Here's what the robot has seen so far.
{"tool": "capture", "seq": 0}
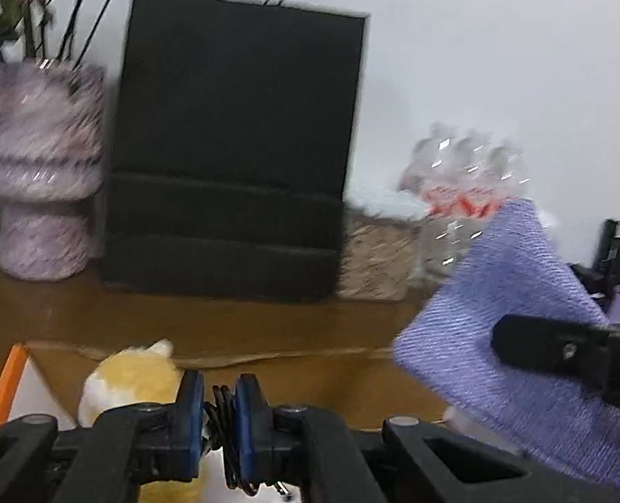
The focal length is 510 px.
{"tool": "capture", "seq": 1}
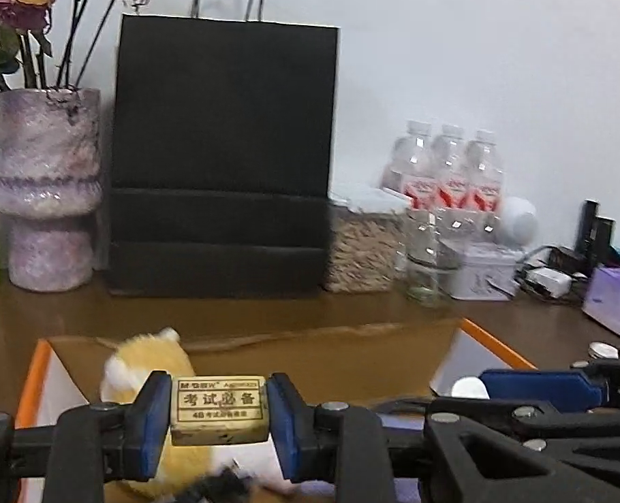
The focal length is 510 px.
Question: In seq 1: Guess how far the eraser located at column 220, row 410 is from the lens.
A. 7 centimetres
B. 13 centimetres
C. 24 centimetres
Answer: B

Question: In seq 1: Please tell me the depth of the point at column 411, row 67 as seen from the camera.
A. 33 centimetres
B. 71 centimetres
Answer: B

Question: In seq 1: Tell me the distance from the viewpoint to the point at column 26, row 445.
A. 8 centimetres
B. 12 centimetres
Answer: A

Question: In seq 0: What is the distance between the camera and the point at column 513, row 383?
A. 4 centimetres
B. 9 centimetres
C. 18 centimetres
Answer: C

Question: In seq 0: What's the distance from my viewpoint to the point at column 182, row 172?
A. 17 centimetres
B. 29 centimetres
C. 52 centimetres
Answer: C

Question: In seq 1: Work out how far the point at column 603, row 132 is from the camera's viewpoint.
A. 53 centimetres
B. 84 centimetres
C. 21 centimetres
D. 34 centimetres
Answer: B

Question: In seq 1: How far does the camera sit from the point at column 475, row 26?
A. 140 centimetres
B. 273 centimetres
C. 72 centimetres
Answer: C

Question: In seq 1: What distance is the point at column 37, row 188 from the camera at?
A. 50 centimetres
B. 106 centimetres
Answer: A

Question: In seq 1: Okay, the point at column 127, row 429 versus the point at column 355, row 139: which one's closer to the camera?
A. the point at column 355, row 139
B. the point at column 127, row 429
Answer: B

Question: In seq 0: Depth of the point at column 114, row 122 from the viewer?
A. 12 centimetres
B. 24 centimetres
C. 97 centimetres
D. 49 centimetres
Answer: D

